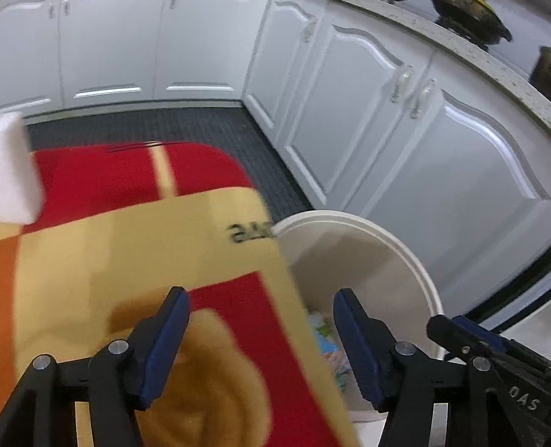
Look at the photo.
1. If I'm looking through this camera, how far away is pixel (129,102), in inches?
44.0
2. If I'm looking through this camera, how far away is pixel (37,314), in inches?
4.8
3. If I'm looking through this camera, how far away is pixel (493,205), in inches?
16.6
4. If I'm looking through this camera, how far away is pixel (138,335), in inches?
3.2
5. If I'm looking through this camera, how far away is pixel (81,113), in inches?
40.4
6. If I'm looking through this camera, how far away is pixel (29,236), in inches?
6.0
